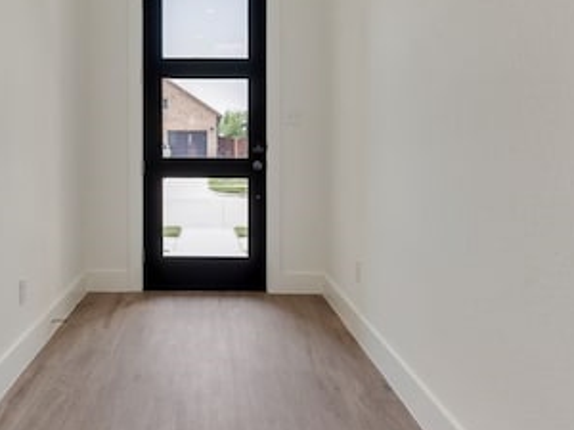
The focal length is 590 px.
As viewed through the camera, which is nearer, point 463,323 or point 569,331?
point 569,331

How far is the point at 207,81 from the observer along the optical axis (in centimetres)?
404

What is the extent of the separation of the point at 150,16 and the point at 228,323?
7.04 ft

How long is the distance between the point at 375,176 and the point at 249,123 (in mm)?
1435

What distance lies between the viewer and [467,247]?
1953 millimetres

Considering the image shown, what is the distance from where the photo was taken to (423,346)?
2380 millimetres

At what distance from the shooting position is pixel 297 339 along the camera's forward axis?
130 inches

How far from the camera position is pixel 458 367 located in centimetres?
207

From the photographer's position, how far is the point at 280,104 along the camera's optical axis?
403cm

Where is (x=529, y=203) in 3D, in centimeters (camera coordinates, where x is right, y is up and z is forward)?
(60, 4, 160)

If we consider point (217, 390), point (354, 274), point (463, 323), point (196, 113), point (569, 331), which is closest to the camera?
point (569, 331)

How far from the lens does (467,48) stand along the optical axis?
1890 mm

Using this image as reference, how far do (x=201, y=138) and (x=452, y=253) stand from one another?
7.89 feet

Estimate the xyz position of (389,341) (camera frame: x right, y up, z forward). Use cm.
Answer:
(44, -55, 280)

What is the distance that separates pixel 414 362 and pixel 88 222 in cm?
244

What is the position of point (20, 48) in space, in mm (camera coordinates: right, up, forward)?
(-1245, 774, 2527)

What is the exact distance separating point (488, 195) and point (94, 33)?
303 cm

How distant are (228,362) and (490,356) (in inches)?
55.3

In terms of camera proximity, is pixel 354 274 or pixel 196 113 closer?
pixel 354 274

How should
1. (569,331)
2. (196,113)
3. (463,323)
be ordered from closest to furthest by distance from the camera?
(569,331), (463,323), (196,113)

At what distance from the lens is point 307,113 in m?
4.06

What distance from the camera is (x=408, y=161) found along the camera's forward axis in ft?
8.07
